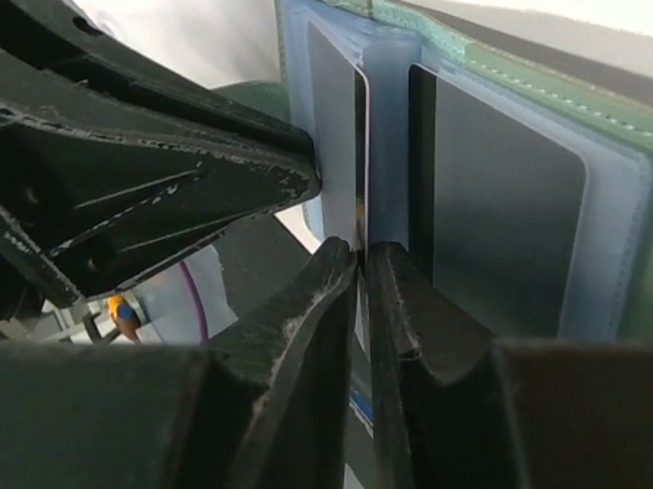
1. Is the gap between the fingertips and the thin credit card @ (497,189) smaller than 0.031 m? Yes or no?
no
